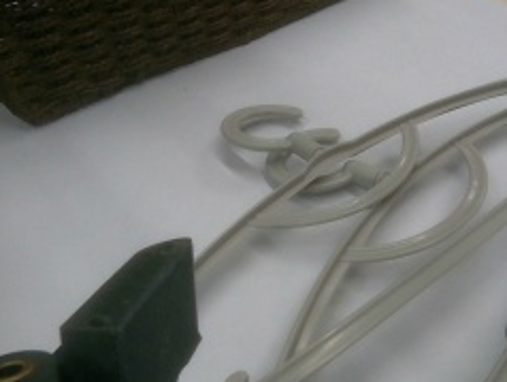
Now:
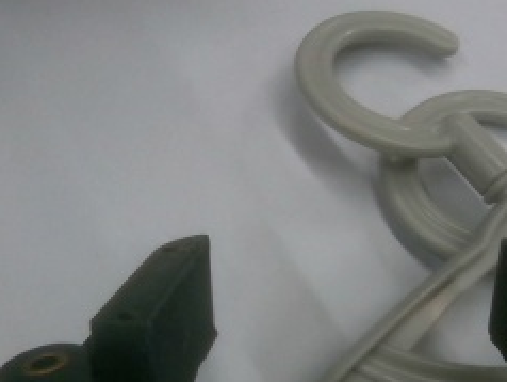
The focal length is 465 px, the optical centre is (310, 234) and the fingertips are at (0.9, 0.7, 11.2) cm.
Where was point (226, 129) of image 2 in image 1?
[192, 161]
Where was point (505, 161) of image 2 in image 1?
[317, 146]
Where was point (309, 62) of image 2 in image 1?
[227, 125]
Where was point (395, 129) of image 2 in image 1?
[266, 142]
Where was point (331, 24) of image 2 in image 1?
[238, 111]
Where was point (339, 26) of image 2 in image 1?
[242, 112]
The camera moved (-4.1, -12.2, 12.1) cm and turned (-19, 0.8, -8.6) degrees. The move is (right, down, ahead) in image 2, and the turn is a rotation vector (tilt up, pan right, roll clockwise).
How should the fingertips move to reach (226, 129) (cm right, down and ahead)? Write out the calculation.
In image 1: (192, 161)
Lens distortion: small
Without the rotation = (192, 161) rotated by (19, -0.8, 8.6) degrees = (196, -33)
Parallax in y = -33 - 129 = -162 px
Pixels from centre = -33 - 234 = -267 px
Depth = (focal length * move down - pixels from centre * move ahead) / parallax = (465 * (-12.2) - (-267) * 12.1) / (-162) = (-5673 - (-3230.7)) / (-162) = -2442.3 / (-162) = 15.1 cm
Right of the camera = (x - centre x) * depth / focal length = (226 - 310) * 15.1 / 465 = -2.7 cm
Down from the camera = (y - centre y) * depth / focal length = (129 - 234) * 15.1 / 465 = -3.4 cm
From the fingertips = (right, down, depth) - fingertips = (-2.7, -3.4, 15.1) - (0.9, 0.7, 11.2) = (-3.6, -4.1, 3.9) cm
If I closed now, would that point be between the fingertips? no
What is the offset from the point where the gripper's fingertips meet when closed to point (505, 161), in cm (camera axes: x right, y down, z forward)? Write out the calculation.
In image 1: (317, 146)
Lens distortion: small
Without the rotation = (317, 146) rotated by (19, -0.8, 8.6) degrees = (338, -29)
Parallax in y = -29 - 161 = -190 px
Pixels from centre = -29 - 234 = -263 px
Depth = (focal length * move down - pixels from centre * move ahead) / parallax = (465 * (-12.2) - (-263) * 12.1) / (-190) = (-5673 - (-3182.3)) / (-190) = -2490.7 / (-190) = 13.1 cm
Right of the camera = (x - centre x) * depth / focal length = (505 - 310) * 13.1 / 465 = 5.5 cm
Down from the camera = (y - centre y) * depth / focal length = (161 - 234) * 13.1 / 465 = -2.1 cm
From the fingertips = (right, down, depth) - fingertips = (5.5, -2.1, 13.1) - (0.9, 0.7, 11.2) = (4.6, -2.8, 1.9) cm
If I closed now, would that point be between the fingertips? no
